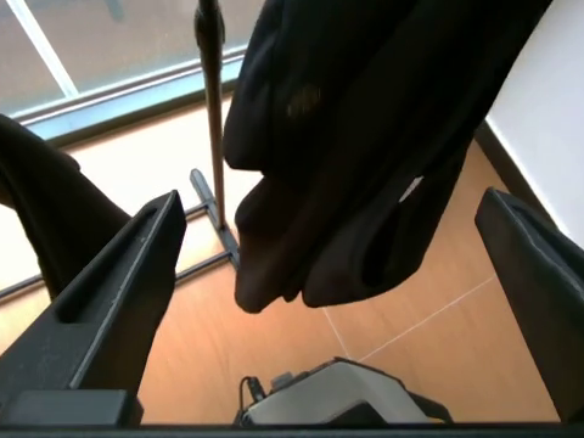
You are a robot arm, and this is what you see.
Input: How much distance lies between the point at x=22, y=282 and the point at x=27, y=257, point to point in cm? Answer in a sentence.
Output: The actual distance between the point at x=22, y=282 and the point at x=27, y=257 is close to 8.0 cm.
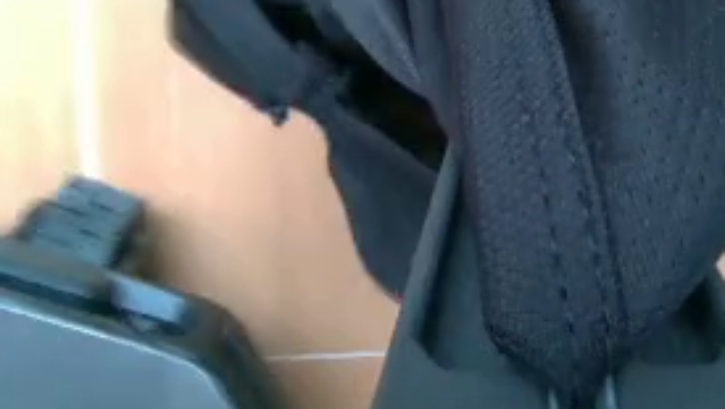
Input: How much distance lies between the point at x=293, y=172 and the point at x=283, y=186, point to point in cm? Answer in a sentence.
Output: The actual distance between the point at x=293, y=172 and the point at x=283, y=186 is close to 1.4 cm.
